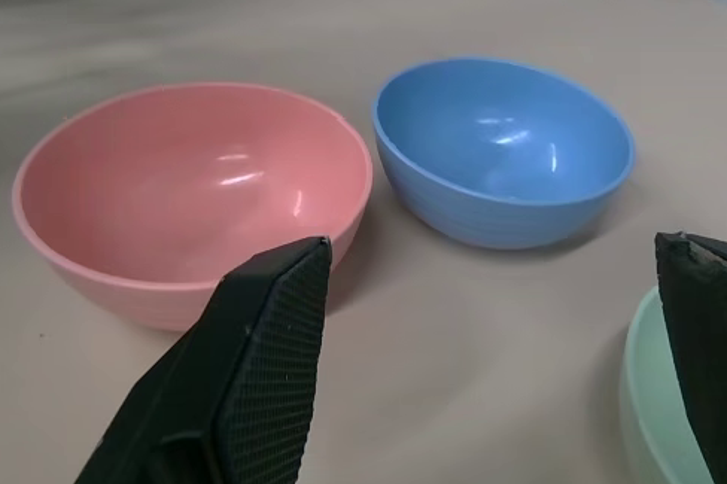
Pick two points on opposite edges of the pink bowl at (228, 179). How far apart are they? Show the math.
Physical span ≈ 12.7 cm
Edges: (45, 258), (350, 128)
Span in the image = √((350 − 45)² + (258 − 128)²) = 332 px
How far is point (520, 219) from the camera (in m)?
0.25
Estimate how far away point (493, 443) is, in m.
0.21
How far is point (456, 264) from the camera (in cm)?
27.2
